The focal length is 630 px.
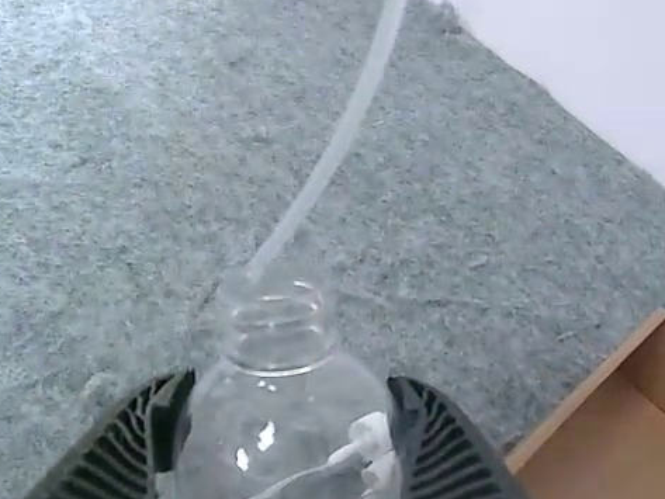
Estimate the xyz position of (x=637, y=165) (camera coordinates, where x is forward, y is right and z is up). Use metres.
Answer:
(0.428, 0.202, 0.056)

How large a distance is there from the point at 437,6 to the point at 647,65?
6.20 inches

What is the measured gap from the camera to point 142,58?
39.6 cm

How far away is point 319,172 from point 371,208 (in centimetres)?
3.8

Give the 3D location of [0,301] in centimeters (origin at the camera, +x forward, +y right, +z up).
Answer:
(28.2, -14.9, -2.3)

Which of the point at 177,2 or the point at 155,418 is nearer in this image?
the point at 155,418

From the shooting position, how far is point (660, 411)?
0.312 metres

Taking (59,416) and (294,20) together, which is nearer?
(59,416)

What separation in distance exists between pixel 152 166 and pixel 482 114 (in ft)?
0.709

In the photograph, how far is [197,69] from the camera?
39.8cm

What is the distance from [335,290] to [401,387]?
0.647 feet

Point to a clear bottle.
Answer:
[270,435]

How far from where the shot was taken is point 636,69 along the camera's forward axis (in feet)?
1.349

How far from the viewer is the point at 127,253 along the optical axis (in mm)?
308

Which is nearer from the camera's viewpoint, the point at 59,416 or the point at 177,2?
the point at 59,416

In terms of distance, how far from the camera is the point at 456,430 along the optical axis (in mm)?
107

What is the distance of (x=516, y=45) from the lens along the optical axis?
0.457 metres

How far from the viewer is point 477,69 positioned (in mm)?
451
